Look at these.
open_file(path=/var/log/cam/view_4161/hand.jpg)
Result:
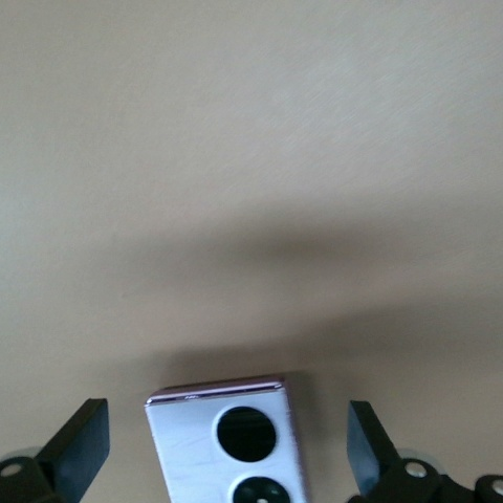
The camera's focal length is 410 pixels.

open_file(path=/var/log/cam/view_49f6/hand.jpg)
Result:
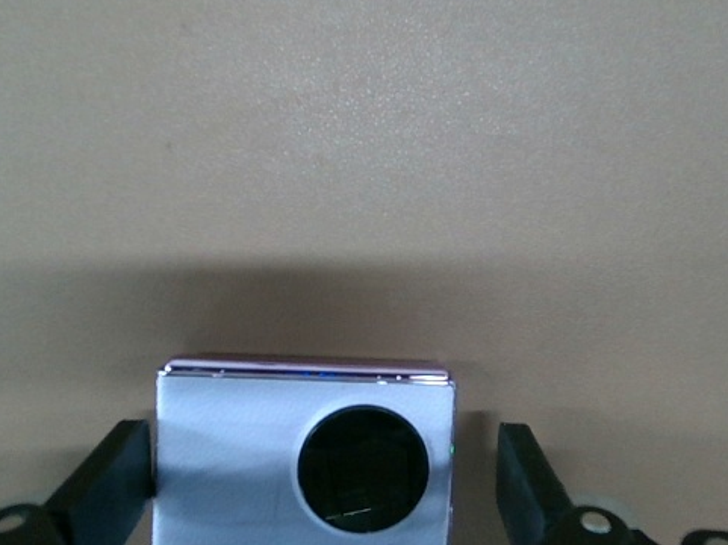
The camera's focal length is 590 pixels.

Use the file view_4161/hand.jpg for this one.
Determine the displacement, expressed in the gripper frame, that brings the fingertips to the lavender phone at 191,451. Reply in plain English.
My fingers reach the lavender phone at 191,451 once I move 0.9in to the left, 1.8in down and 1.8in forward.
